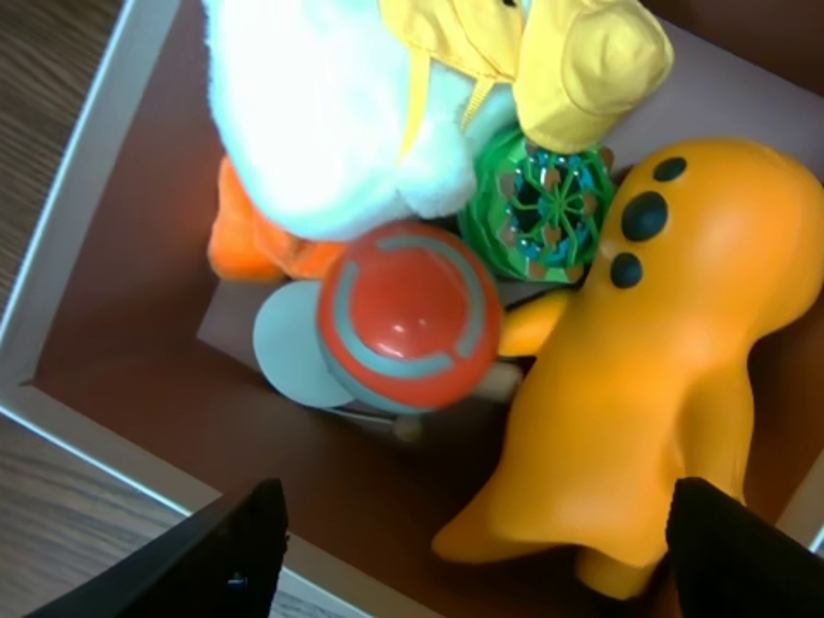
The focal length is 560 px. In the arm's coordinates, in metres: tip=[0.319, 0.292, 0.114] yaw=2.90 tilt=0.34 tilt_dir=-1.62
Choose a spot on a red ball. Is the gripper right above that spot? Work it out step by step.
Red ball: pixel (409, 297)
Going straight down, the gripper lands at: (487, 373)
Gap right in the image: about -0.020 m
Gap up in the image: about 0.031 m
Image right, in the arm's axes = (cos(yaw), sin(yaw)) = (cos(2.90), sin(2.90)) = (-0.971, 0.239)
Image up, in the arm's axes = (-sin(yaw), cos(yaw)) = (-0.239, -0.971)
Move = gap right * image right + gap up * image up = -0.020 * (-0.971, 0.239) + 0.031 * (-0.239, -0.971) = (0.012, -0.035) m
Goal = tip + move = (0.319, 0.292) + (0.012, -0.035) = (0.331, 0.257) m
Distance to move = sqrt(0.012^2 + (-0.035)^2) = 0.037 m
Lined up (within 0.02 m)? 0.037 >= 0.02, so no
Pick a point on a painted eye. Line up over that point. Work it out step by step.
Painted eye: pixel (646, 212)
Going straight down, the gripper lands at: (487, 373)
Gap right in the image: about 0.043 m
Gap up in the image: about 0.055 m
Image right, in the arm's axes = (cos(yaw), sin(yaw)) = (cos(2.90), sin(2.90)) = (-0.971, 0.239)
Image up, in the arm's axes = (-sin(yaw), cos(yaw)) = (-0.239, -0.971)
Move = gap right * image right + gap up * image up = 0.043 * (-0.971, 0.239) + 0.055 * (-0.239, -0.971) = (-0.055, -0.043) m
Goal = tip + move = (0.319, 0.292) + (-0.055, -0.043) = (0.264, 0.249) m
Distance to move = sqrt((-0.055)^2 + (-0.043)^2) = 0.070 m
Lined up already (within 0.02 m)? 0.070 >= 0.02, so no
